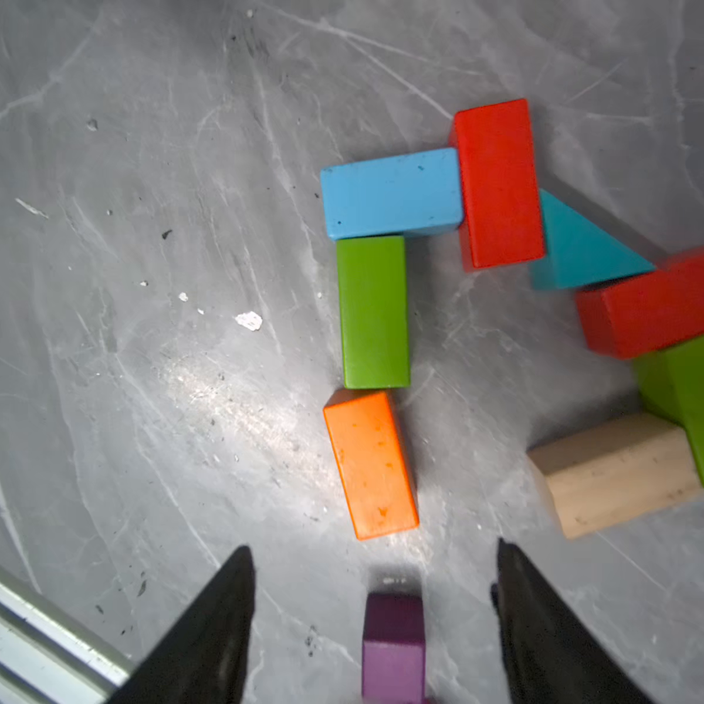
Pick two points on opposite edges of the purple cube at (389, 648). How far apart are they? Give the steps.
True size ≈ 2.8 cm
Edge pixels: (362, 648), (424, 649)
Apparent size = √((424 - 362)² + (649 - 648)²) = 62 px
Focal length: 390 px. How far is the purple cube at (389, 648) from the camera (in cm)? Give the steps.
Distance from the camera = focal length × true size / apparent size = 390 × 2.8 / 62 = 17.6 cm
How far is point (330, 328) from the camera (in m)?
0.198
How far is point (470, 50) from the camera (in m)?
0.181
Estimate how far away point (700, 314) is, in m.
0.157
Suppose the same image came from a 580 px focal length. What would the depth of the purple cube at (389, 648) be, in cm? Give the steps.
Distance from the camera = focal length × true size / apparent size = 580 × 2.8 / 62 = 26.2 cm
